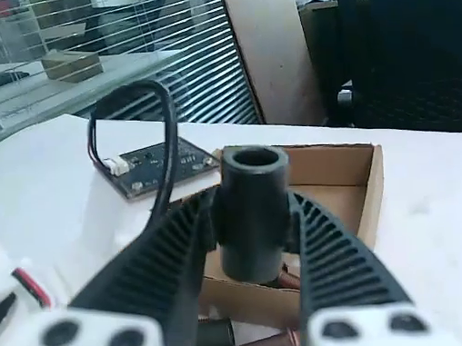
Width across the upright sleeve at (254, 177), please. Round it.

roughly 2 cm

camera to the upright sleeve at (254, 177) distance pls
Round it.

roughly 11 cm

What does the upright sleeve at (254, 177) measure lengthwise? Round it.

roughly 4 cm

